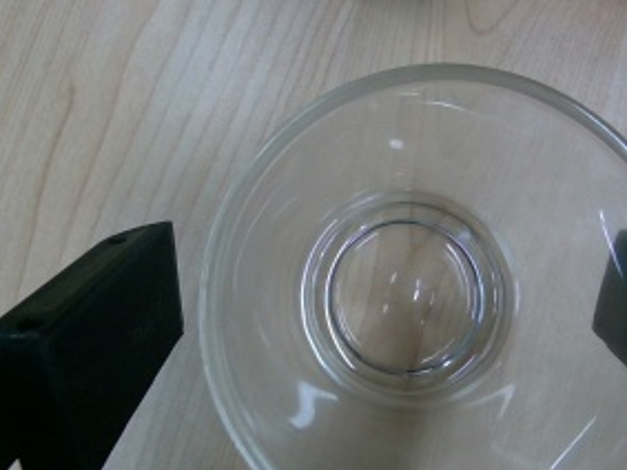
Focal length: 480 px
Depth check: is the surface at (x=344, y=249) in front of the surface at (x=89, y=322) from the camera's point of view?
no
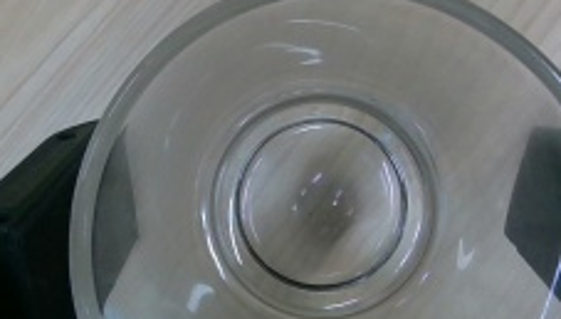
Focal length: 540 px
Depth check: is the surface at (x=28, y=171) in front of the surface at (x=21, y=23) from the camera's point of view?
yes
